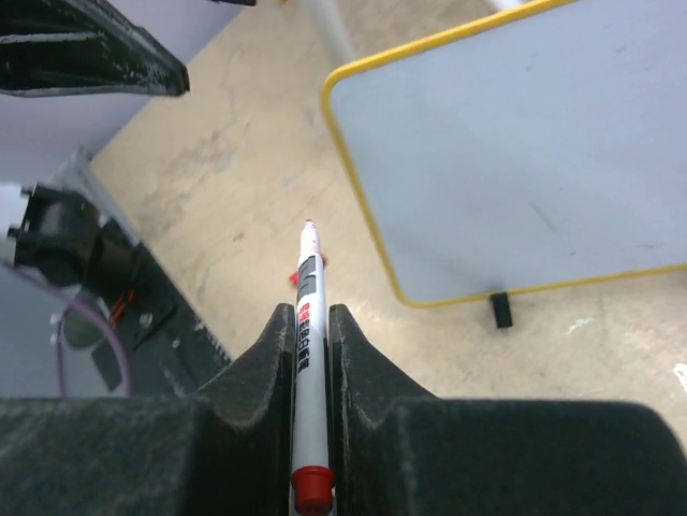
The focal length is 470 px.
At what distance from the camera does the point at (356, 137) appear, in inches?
11.9 inches
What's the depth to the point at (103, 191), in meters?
0.661 meters
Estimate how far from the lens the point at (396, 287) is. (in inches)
15.3 inches
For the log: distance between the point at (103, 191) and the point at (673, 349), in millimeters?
686 millimeters
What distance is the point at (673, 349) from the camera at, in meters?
0.340 meters
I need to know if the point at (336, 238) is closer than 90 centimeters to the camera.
yes
